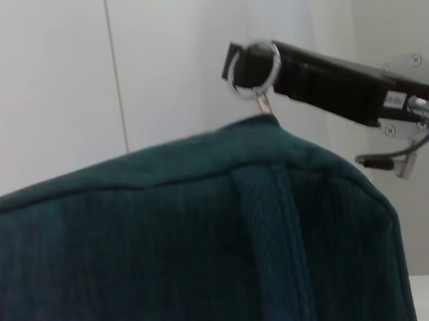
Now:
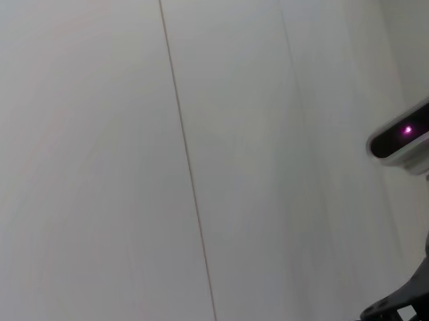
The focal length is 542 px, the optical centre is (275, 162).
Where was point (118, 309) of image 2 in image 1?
[19, 148]
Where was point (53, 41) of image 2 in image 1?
out of view
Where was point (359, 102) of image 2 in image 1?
out of view
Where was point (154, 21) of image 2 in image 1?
out of view
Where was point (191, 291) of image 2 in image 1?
[103, 139]
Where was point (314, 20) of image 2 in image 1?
out of view
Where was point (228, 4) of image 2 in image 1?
out of view
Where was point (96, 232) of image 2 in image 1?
out of view
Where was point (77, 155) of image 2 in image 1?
out of view
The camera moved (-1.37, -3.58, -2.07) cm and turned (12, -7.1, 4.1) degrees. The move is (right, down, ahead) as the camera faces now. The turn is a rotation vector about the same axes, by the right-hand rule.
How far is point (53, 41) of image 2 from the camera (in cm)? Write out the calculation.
Match in image 1: out of view, so can't triangulate
Depth by eye ≈ 56.6 cm
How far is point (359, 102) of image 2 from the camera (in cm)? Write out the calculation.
Match in image 1: out of view, so can't triangulate
Depth by eye ≈ 128.1 cm
